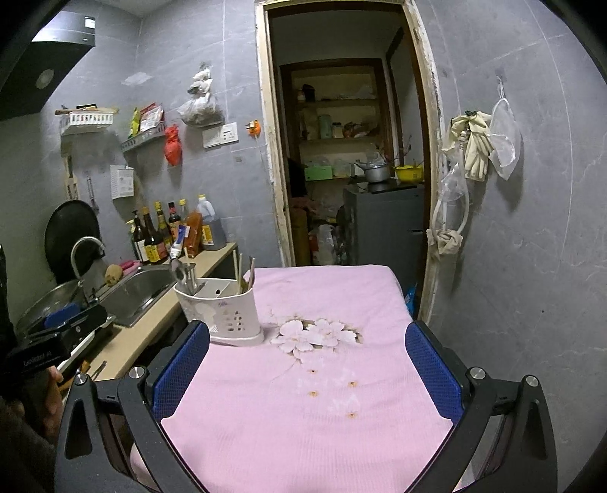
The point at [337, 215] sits 202.5 centimetres from the camera.
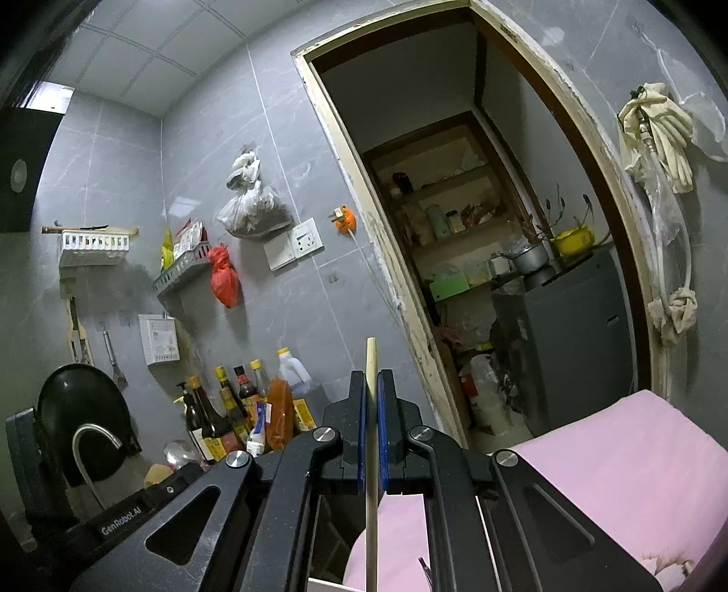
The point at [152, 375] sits 68.6 centimetres from the camera.
